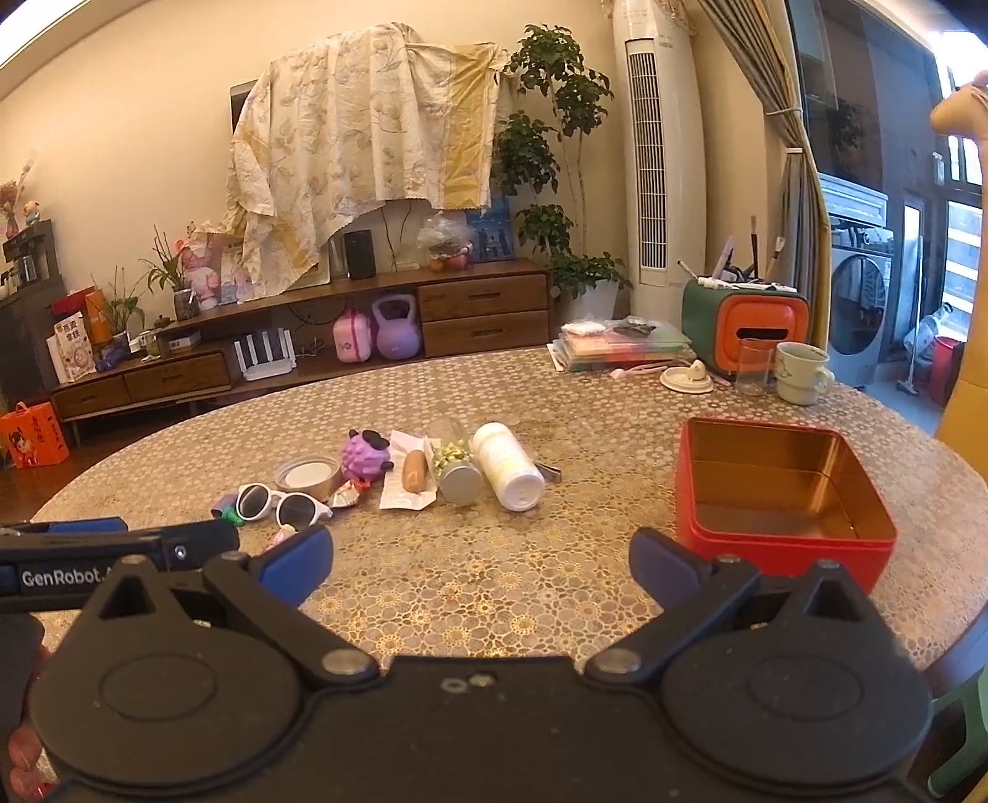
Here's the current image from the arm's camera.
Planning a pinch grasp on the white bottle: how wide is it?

Something like 4.2cm.

